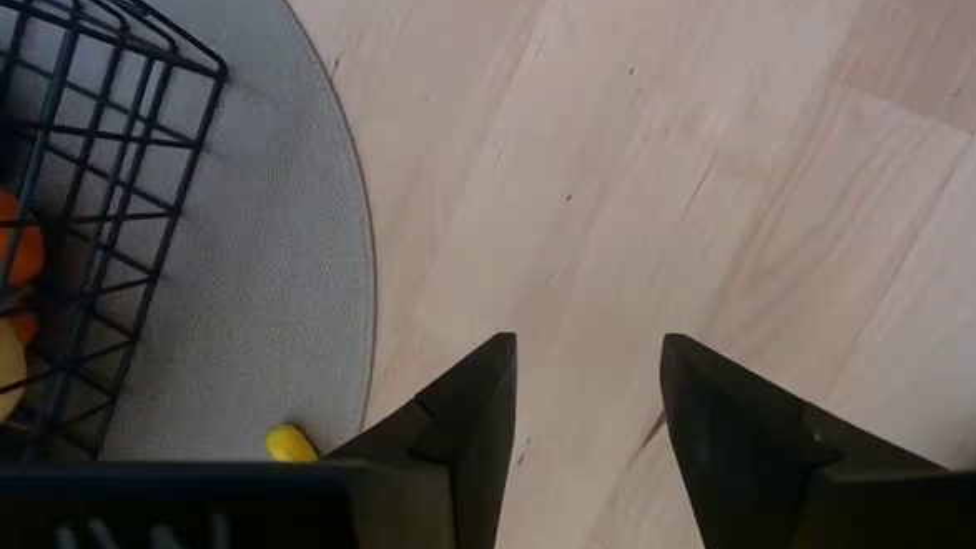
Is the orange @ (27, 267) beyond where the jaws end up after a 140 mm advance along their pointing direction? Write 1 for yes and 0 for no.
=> 0
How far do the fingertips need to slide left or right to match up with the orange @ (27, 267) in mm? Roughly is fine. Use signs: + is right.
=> -213
